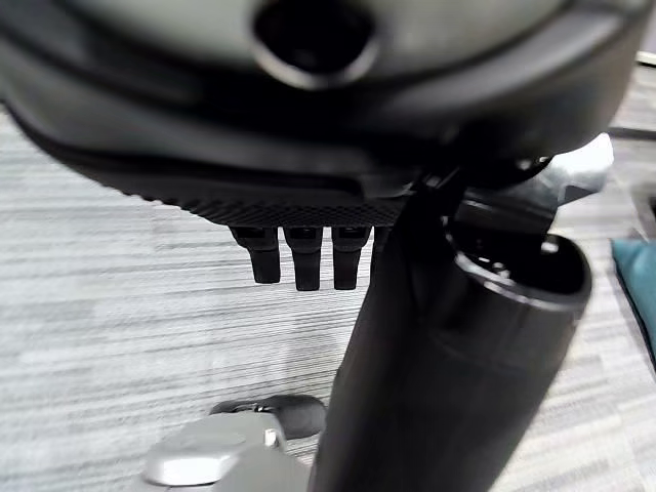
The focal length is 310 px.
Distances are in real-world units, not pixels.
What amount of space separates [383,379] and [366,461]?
0.03 meters

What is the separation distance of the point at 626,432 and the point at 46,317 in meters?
1.23

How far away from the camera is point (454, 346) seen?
5.9 cm

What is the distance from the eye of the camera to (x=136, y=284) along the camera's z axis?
22.80 inches

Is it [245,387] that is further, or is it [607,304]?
[607,304]

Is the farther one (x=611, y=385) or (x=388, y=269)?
(x=611, y=385)

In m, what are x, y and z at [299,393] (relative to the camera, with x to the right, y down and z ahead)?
(-0.081, 0.253, 0.583)

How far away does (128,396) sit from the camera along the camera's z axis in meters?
0.54

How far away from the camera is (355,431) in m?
0.08

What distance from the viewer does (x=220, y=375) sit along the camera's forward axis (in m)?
0.57

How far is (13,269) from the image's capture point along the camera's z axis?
552 millimetres

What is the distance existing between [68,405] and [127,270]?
24.1cm

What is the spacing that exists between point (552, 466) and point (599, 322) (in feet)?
1.17

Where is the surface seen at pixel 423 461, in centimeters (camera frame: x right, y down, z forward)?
(1.9, 4.7, 7.2)

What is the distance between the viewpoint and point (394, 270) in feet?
0.22

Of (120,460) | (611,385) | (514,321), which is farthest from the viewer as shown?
(611,385)

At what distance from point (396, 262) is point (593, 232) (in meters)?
1.01

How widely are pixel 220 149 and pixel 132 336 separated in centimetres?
63.9

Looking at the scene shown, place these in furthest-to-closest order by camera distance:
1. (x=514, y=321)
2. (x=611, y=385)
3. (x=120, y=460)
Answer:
(x=611, y=385)
(x=120, y=460)
(x=514, y=321)

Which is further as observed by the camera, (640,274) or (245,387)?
(640,274)

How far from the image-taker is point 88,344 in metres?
0.54

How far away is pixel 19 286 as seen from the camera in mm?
546

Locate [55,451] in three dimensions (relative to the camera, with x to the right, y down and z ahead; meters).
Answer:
(-0.467, 0.315, 0.496)
